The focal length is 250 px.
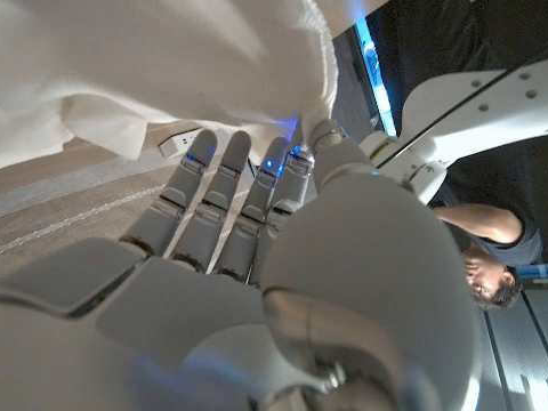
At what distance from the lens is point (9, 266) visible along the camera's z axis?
44.6 centimetres

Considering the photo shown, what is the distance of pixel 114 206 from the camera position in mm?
633

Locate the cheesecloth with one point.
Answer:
(57,79)

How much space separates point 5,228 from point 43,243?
0.066 metres

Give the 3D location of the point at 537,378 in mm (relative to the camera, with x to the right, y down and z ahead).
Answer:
(1377, 844, 1415)

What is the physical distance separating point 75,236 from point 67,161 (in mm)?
161

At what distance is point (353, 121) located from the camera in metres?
1.897

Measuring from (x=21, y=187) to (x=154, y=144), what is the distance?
13.37 inches

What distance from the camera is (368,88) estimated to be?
1772mm

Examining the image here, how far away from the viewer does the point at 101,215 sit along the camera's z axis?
0.600 m

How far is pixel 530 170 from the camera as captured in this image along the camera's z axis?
1.015 meters

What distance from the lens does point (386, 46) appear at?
4.906 feet

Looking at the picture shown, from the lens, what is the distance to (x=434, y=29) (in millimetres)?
875

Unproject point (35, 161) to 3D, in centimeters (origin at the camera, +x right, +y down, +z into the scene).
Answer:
(-41.0, -7.0, 41.0)

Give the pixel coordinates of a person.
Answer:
(485, 247)

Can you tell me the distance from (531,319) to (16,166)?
8.000 ft
